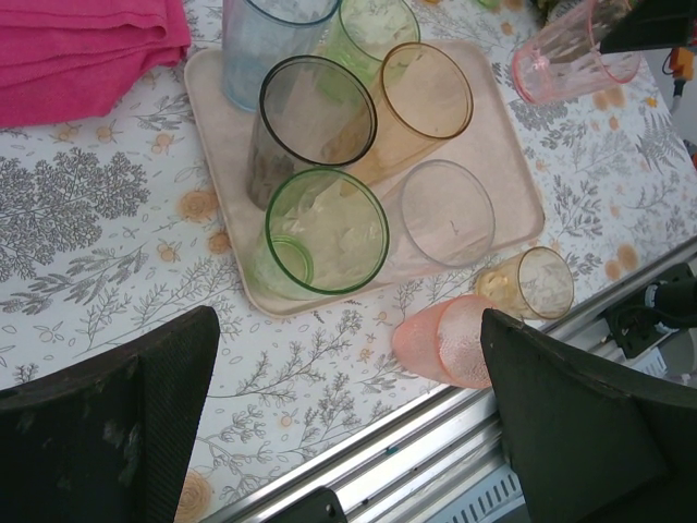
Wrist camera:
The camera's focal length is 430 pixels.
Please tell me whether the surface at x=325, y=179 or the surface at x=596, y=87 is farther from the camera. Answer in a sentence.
Measured from the camera, the farther of the surface at x=325, y=179 and the surface at x=596, y=87 is the surface at x=596, y=87.
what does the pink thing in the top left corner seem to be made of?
soft fabric
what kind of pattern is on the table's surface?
grey leafy sprigs and orange-tan flowers on white
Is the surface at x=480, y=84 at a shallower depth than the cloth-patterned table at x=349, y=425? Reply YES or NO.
NO
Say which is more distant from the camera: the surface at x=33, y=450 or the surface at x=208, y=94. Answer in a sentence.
Of the surface at x=33, y=450 and the surface at x=208, y=94, the one farther from the camera is the surface at x=208, y=94.
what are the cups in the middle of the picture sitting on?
they're sitting on a pale beige tray with rounded corners.
